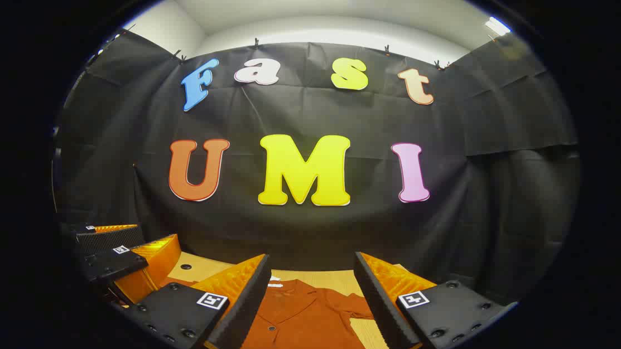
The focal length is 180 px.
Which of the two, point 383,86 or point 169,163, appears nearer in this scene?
point 169,163

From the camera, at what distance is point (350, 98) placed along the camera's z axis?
762 mm

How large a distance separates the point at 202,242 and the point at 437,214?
1.142m

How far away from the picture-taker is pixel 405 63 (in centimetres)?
80.5

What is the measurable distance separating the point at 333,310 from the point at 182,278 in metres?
0.588

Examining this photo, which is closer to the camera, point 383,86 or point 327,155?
point 327,155

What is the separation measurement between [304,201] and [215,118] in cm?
57.6

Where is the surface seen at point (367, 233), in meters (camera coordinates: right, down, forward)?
(0.239, 0.280, 0.692)

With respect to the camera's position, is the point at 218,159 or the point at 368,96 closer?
the point at 218,159

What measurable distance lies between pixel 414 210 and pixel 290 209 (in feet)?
1.818

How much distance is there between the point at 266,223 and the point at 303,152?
0.351 m

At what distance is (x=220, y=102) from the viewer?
70.0 cm

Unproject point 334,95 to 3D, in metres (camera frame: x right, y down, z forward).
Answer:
(0.110, -0.420, 0.757)

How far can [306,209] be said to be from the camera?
680 mm

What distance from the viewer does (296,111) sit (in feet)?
2.393

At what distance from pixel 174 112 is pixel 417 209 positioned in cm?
128.3

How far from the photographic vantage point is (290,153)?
700mm

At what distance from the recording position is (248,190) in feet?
2.224

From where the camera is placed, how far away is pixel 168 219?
2.090 feet

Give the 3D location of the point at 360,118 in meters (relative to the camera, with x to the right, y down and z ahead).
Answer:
(0.222, -0.287, 0.752)

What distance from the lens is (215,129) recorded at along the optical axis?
69.5 cm
